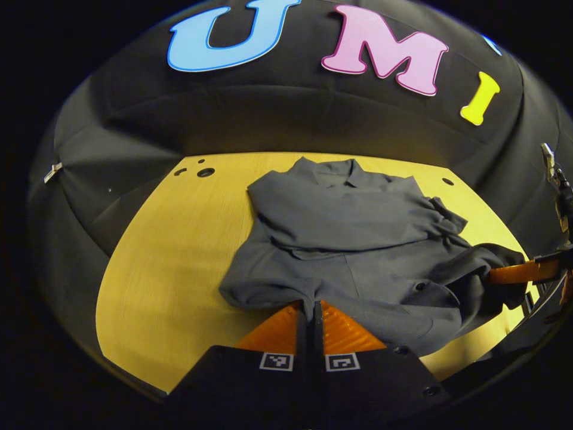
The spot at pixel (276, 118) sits 47 centimetres from the camera.
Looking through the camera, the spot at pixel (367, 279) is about 25 centimetres away.
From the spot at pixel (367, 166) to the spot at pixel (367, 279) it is 44 centimetres.
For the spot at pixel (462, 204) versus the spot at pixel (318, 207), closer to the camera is the spot at pixel (318, 207).
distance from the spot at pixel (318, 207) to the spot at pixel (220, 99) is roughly 41 centimetres
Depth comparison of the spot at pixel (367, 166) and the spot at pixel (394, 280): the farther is the spot at pixel (367, 166).
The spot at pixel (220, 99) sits 40 centimetres from the camera.
